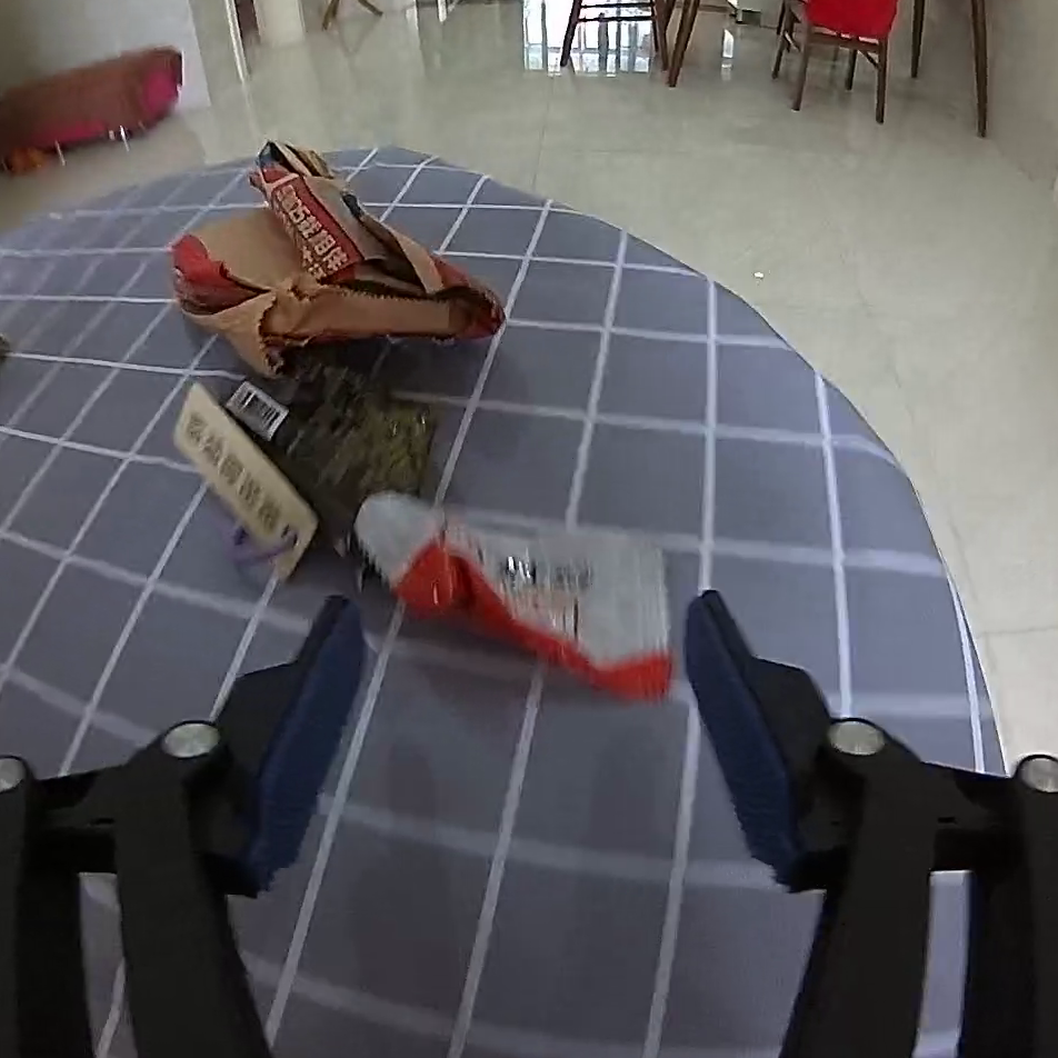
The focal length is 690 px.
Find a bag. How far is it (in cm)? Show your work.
Location: (282, 277)
Endpoints: (267, 374), (385, 224)
Span in the image = √((385 − 267)² + (374 − 224)²) = 191 px
Real span ≈ 5.2 cm
Distance = focal length × real span / span in the image = 690 × 5.2 / 191 = 18.8 cm
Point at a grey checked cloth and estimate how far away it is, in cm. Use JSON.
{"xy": [522, 959], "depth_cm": 9.9}
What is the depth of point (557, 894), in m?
0.108
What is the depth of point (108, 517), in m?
0.168
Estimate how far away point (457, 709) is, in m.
0.134
